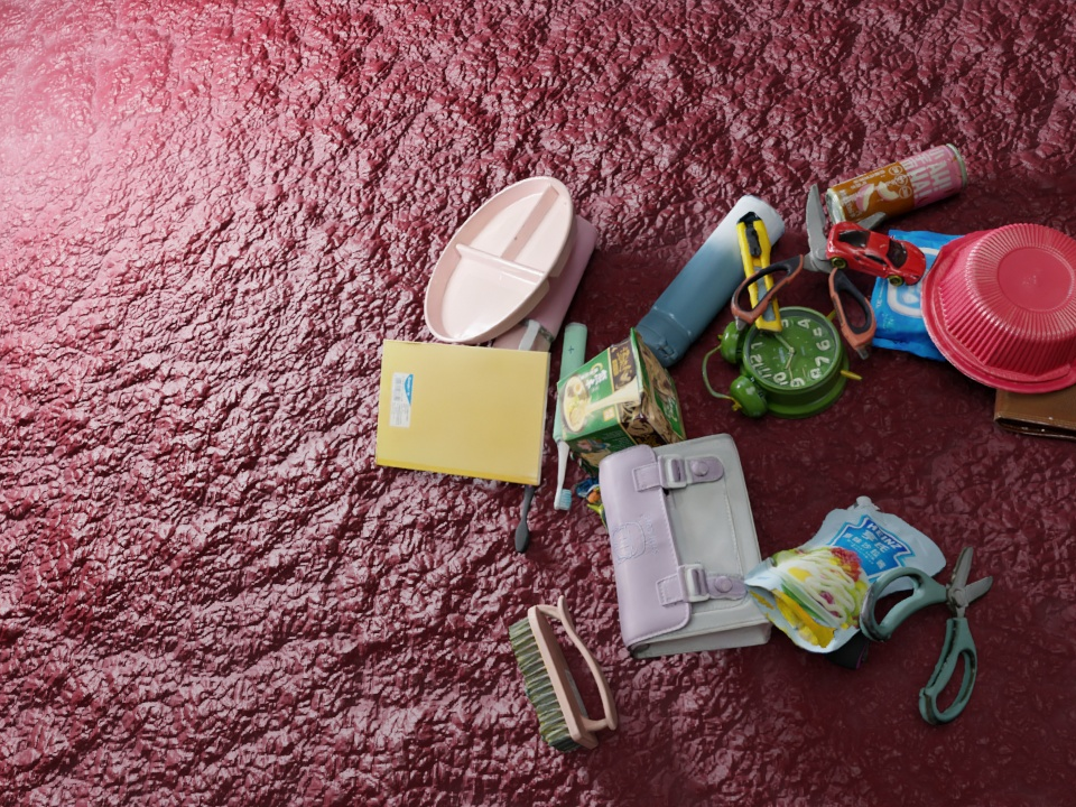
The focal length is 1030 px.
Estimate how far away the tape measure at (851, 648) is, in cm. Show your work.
Edge pixels: (833, 663), (868, 638)
True size parallel to the image plane ≈ 4.1 cm
Size in pixels = sqrt((868 - 833)^2 + (663 - 638)^2) = 43 px
Depth = focal length * true size / size in pixels = 1030 * 4.1 / 43 = 98.2 cm
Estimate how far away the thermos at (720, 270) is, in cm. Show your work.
Edge pixels: (770, 205), (651, 350)
True size parallel to the image plane ≈ 21.0 cm
Size in pixels = sqrt((770 - 651)^2 + (350 - 205)^2) = 188 px
Depth = focal length * true size / size in pixels = 1030 * 21.0 / 188 = 115.1 cm
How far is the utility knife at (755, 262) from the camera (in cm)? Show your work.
Edge pixels: (749, 212), (771, 331)
True size parallel to the image plane ≈ 13.1 cm
Size in pixels = sqrt((771 - 749)^2 + (331 - 212)^2) = 121 px
Depth = focal length * true size / size in pixels = 1030 * 13.1 / 121 = 111.5 cm
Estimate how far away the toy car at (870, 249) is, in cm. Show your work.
Edge pixels: (827, 239), (926, 267)
True size parallel to the image plane ≈ 10.7 cm
Size in pixels = sqrt((926 - 827)^2 + (267 - 239)^2) = 103 px
Depth = focal length * true size / size in pixels = 1030 * 10.7 / 103 = 107.0 cm
